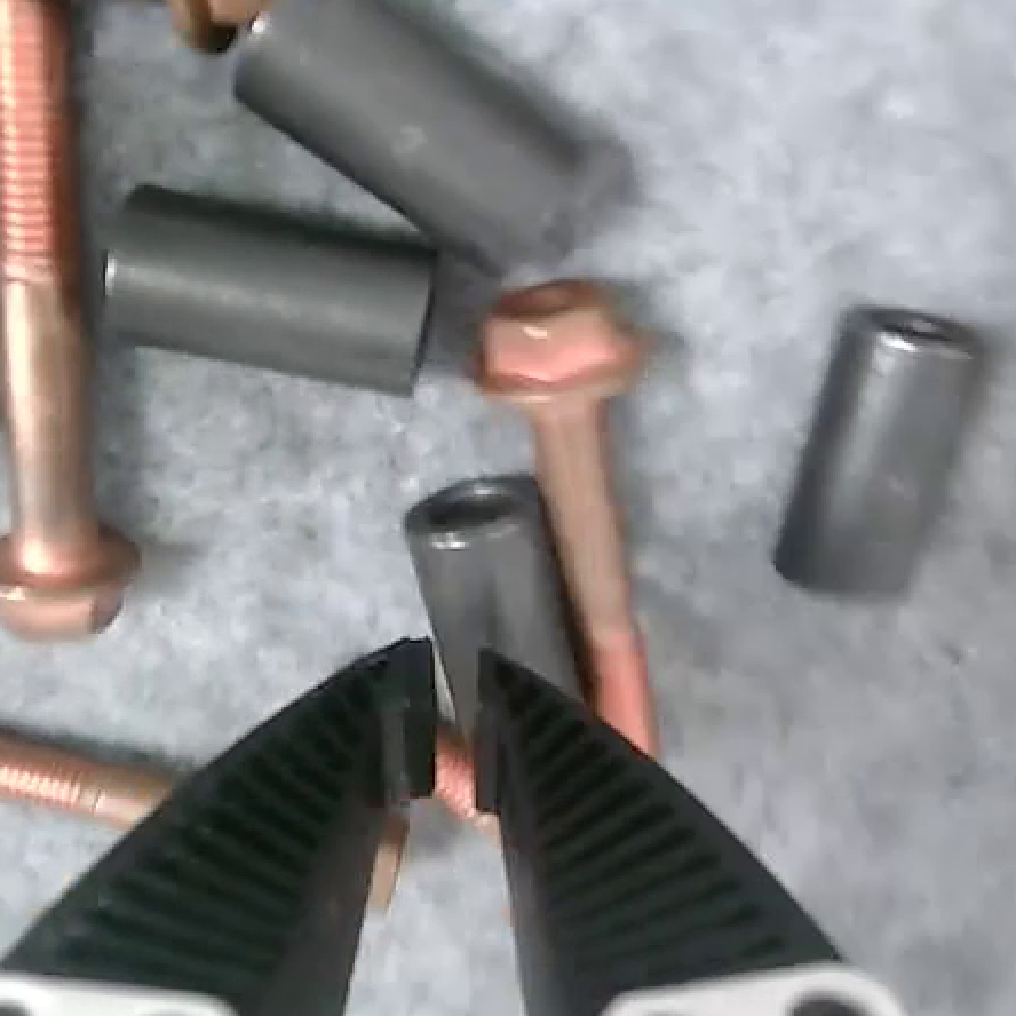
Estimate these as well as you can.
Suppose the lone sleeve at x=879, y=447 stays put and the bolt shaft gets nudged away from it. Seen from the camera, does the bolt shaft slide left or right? Left
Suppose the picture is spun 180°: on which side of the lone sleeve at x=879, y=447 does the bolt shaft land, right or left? Right
